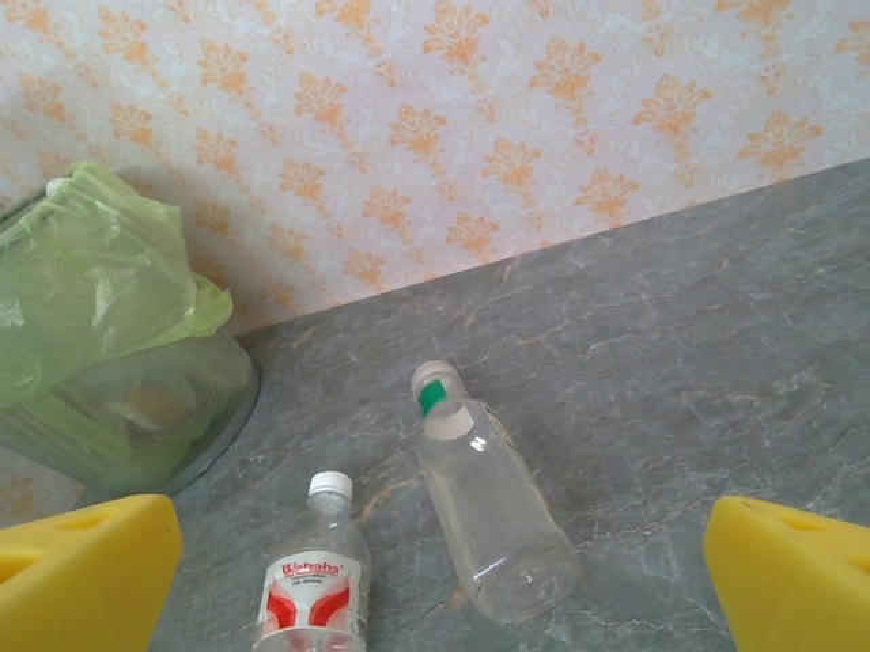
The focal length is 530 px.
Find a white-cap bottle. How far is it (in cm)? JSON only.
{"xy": [316, 587], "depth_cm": 31.8}
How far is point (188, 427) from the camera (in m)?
0.535
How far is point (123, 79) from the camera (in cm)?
51.9
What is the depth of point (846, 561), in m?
0.068
